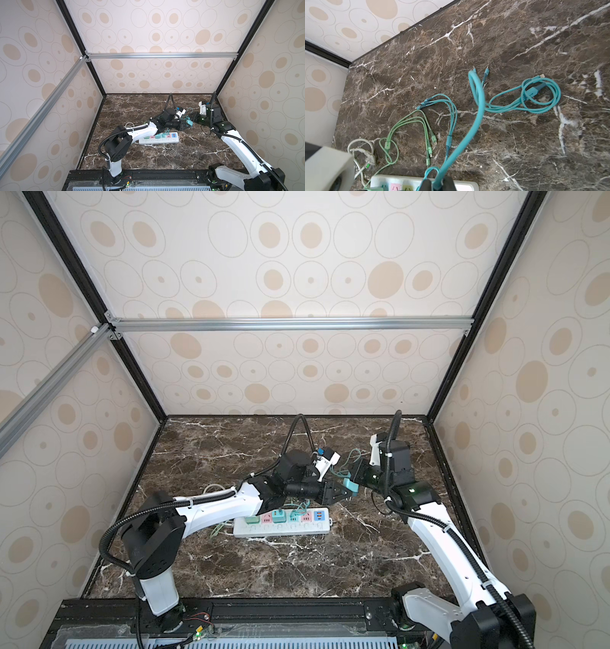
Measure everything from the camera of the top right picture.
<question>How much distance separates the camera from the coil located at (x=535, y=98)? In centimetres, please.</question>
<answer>29.3 centimetres.</answer>
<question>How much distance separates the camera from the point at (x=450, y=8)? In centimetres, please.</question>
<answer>46.9 centimetres.</answer>
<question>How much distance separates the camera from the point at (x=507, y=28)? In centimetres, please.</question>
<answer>35.9 centimetres.</answer>
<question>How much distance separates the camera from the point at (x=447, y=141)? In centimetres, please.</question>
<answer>33.2 centimetres.</answer>
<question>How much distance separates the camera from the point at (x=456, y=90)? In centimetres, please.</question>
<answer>37.4 centimetres.</answer>
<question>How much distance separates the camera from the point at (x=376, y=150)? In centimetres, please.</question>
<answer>45.2 centimetres.</answer>
